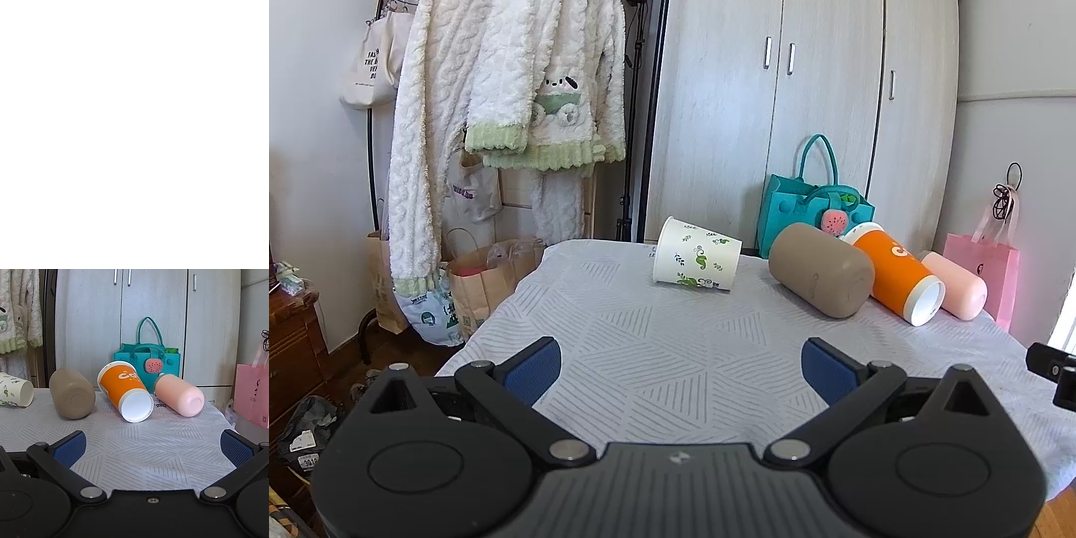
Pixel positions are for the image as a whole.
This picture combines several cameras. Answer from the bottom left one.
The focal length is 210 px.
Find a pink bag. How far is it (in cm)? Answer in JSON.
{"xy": [258, 397], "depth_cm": 87.1}
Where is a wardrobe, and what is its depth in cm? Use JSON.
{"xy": [150, 287], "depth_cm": 102.1}
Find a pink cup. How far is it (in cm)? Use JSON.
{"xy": [179, 394], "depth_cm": 38.0}
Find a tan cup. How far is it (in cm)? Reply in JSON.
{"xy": [72, 393], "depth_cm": 32.7}
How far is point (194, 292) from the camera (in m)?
1.06
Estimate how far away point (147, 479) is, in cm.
22.1
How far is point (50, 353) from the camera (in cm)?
125.6
